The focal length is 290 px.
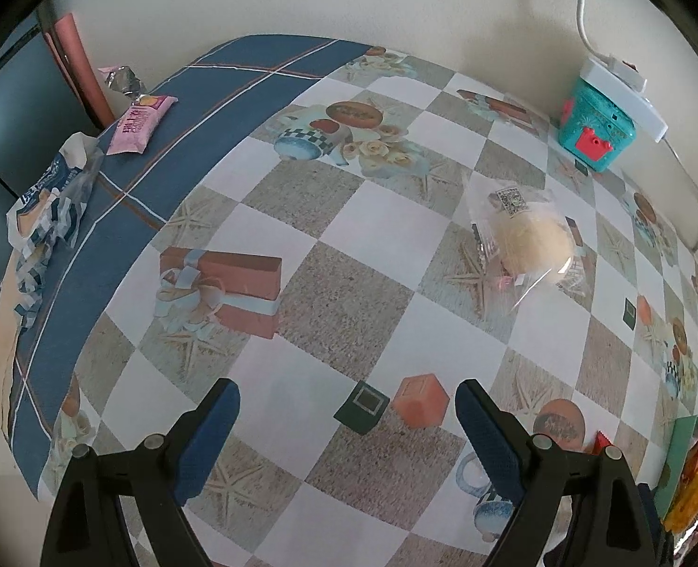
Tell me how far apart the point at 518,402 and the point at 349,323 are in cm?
11.5

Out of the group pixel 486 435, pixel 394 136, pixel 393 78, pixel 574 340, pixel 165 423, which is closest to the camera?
pixel 486 435

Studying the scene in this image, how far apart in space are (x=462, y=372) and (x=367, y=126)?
0.210 metres

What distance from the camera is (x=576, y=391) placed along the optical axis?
0.141 m

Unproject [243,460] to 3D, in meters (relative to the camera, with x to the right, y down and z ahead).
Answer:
(-0.057, 0.095, 0.127)

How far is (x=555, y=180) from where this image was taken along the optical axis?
0.216m

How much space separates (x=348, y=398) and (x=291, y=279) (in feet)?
0.248

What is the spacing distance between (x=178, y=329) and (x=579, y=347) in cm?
27.1

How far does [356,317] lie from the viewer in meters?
0.160

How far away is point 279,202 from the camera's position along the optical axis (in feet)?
0.628

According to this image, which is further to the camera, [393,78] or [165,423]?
[393,78]

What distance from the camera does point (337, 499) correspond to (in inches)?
4.73

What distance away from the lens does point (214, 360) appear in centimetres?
14.9

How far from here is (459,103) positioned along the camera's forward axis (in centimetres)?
25.6

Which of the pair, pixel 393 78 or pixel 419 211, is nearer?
pixel 419 211

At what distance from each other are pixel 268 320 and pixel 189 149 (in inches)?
7.54

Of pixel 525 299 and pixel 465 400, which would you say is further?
pixel 525 299

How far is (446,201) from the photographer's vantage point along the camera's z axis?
0.640 ft

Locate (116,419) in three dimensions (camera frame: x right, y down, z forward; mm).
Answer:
(-154, 87, 128)

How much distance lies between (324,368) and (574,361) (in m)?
0.171

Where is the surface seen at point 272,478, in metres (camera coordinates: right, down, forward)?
(-0.041, 0.103, 0.124)

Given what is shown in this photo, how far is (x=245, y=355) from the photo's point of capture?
150 mm

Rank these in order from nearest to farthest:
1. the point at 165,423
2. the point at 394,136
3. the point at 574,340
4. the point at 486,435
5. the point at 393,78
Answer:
the point at 486,435 → the point at 165,423 → the point at 574,340 → the point at 394,136 → the point at 393,78
